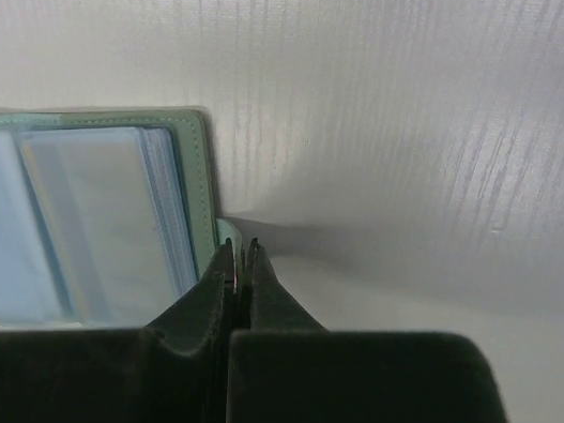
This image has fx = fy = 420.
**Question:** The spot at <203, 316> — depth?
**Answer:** 0.086 m.

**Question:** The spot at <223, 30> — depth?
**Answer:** 0.132 m.

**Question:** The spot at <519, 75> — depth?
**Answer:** 0.119 m.

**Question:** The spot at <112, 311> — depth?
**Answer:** 0.185 m.

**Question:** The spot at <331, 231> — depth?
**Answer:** 0.153 m.

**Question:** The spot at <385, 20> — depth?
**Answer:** 0.120 m.

